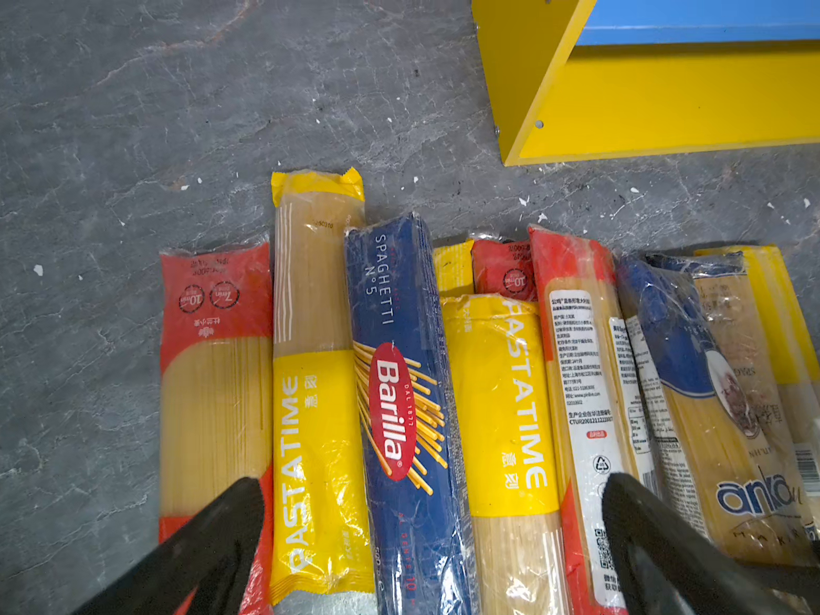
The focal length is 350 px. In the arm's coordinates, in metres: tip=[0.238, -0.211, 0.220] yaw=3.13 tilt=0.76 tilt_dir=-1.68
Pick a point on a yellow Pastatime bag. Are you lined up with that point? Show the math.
Yellow Pastatime bag: pixel (321, 517)
Spot straight below the gripper: (410, 448)
Error right in the picture ≈ -0.061 m
Error up in the picture ≈ -0.046 m
Picture right, in the arm's axes = (cos(yaw), sin(yaw)) = (cos(3.13), sin(3.13)) = (-1.000, 0.012)
Picture up, in the arm's axes = (-sin(yaw), cos(yaw)) = (-0.012, -1.000)
Move = error right × picture right + error up × picture up = -0.061 × (-1.000, 0.012) + (-0.046) × (-0.012, -1.000) = (0.062, 0.045) m
Target = tip + move = (0.238, -0.211) + (0.062, 0.045) = (0.300, -0.166) m
Distance to move = √(0.062² + 0.045²) = 0.077 m
Lined up (within 0.02 m)? 0.077 ≥ 0.02, so no
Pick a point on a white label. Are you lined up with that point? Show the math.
White label: pixel (577, 342)
Spot straight below the gripper: (410, 448)
Error right in the picture ≈ 0.120 m
Error up in the picture ≈ 0.066 m
Picture right, in the arm's axes = (cos(yaw), sin(yaw)) = (cos(3.13), sin(3.13)) = (-1.000, 0.012)
Picture up, in the arm's axes = (-sin(yaw), cos(yaw)) = (-0.012, -1.000)
Move = error right × picture right + error up × picture up = 0.120 × (-1.000, 0.012) + 0.066 × (-0.012, -1.000) = (-0.121, -0.065) m
Target = tip + move = (0.238, -0.211) + (-0.121, -0.065) = (0.117, -0.276) m
Distance to move = √((-0.121)² + (-0.065)²) = 0.137 m
Lined up (within 0.02 m)? 0.137 ≥ 0.02, so no
